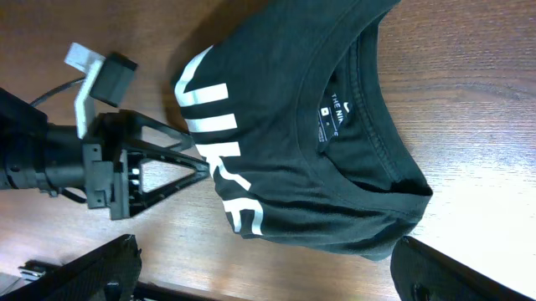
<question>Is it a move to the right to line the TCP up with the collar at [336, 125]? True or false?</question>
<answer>True.</answer>
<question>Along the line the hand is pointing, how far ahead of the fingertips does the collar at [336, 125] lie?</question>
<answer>170 mm.</answer>
